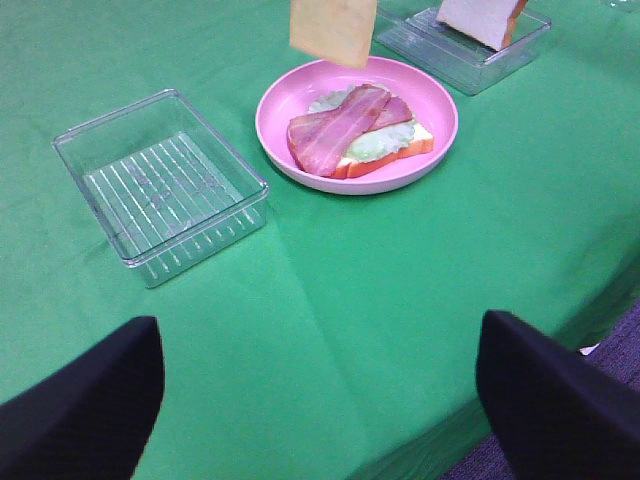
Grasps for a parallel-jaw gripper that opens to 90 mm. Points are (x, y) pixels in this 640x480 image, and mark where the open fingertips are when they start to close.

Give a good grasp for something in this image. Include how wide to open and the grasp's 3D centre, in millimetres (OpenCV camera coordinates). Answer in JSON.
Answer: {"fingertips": [[201, 173], [248, 150]], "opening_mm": 55, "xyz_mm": [-92, -56, 495]}

